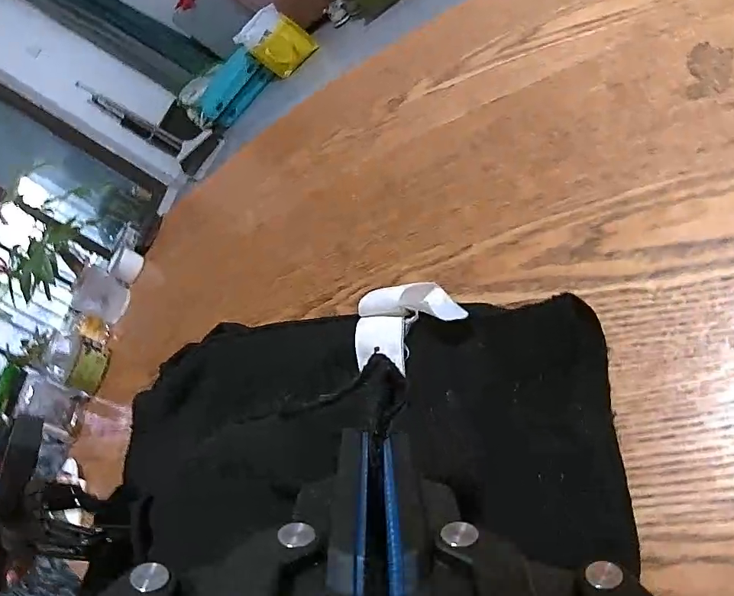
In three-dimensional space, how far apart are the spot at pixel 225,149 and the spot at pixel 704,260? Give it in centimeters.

About 247.9 centimeters.

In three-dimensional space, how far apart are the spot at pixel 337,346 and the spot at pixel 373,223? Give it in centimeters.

About 12.8 centimeters.

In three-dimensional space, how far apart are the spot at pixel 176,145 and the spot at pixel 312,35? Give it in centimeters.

About 104.1 centimeters.

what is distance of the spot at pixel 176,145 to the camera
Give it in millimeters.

About 2600 millimeters.

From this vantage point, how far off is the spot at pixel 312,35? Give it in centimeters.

About 231.2 centimeters.

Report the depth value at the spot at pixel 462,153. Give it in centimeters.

About 34.6 centimeters.

